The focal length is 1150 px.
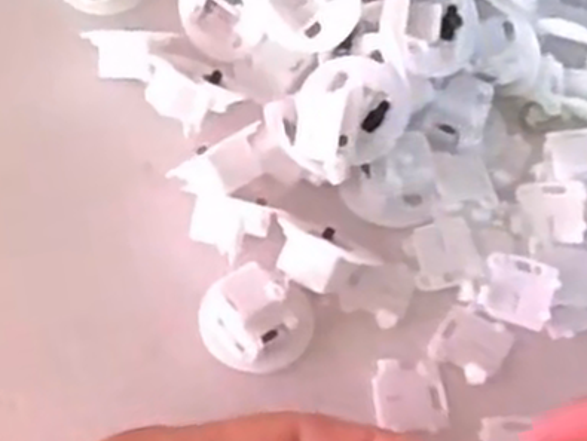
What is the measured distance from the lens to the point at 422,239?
360mm

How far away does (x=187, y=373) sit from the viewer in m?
0.337

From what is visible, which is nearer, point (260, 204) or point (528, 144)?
point (260, 204)

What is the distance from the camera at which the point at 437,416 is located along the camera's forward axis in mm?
336

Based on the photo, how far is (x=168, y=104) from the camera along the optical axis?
0.364m

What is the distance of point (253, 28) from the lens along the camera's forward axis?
375 mm

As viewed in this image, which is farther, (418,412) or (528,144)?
(528,144)

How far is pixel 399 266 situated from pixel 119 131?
99mm

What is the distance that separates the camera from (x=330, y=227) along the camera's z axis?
0.357 meters

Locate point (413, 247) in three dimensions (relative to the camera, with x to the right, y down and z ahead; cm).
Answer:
(3.6, 0.8, 35.9)

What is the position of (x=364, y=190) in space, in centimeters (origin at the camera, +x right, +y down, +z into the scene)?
(2.2, -0.9, 36.3)

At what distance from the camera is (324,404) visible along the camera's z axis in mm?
335

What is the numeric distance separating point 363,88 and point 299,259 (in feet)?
0.192

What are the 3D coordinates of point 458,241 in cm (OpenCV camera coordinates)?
(5.0, 0.6, 36.0)

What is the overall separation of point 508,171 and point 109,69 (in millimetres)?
132

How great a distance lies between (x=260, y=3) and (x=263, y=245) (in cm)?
8.3

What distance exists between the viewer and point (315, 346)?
34.5cm

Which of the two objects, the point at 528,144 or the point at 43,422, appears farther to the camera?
the point at 528,144

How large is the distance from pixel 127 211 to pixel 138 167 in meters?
0.017

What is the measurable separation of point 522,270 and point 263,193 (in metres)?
0.081

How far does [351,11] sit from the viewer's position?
0.363 meters
